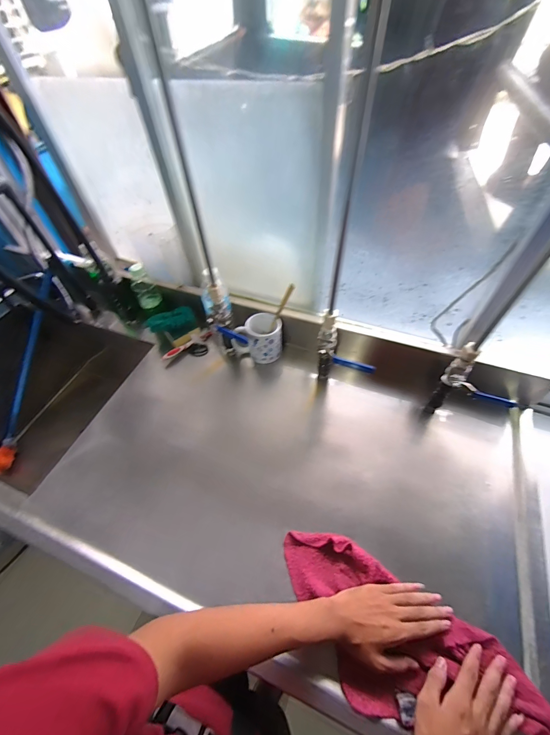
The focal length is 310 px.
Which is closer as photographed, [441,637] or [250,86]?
[441,637]

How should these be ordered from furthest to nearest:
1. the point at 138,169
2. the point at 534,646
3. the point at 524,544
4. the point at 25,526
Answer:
1. the point at 138,169
2. the point at 25,526
3. the point at 524,544
4. the point at 534,646

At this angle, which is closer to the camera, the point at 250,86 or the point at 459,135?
the point at 459,135

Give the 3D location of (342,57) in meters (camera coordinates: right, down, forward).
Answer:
(0.094, -0.436, 0.435)

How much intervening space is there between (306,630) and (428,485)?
0.33 m

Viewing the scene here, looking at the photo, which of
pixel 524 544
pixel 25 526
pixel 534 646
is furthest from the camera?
pixel 25 526

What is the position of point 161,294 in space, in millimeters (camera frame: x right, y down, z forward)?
(-302, -194, 824)

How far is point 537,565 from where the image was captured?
492mm

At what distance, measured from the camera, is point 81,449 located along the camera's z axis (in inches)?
26.03

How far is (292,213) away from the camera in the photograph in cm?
66.3

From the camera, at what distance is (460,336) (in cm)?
66.3

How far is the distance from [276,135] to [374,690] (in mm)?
888

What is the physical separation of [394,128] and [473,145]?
11.7cm

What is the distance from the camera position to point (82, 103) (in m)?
0.66

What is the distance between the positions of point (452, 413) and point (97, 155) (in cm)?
102.0

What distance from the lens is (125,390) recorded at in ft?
2.43

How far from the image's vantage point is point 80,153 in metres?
0.76

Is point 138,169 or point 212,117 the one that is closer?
point 212,117

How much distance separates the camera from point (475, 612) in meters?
0.46

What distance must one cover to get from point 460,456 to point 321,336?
1.178ft

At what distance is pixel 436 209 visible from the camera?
53.5cm

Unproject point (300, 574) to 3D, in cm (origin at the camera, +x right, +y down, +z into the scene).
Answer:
(4.1, 33.9, 50.2)

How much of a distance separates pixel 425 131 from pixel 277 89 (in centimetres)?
25.0
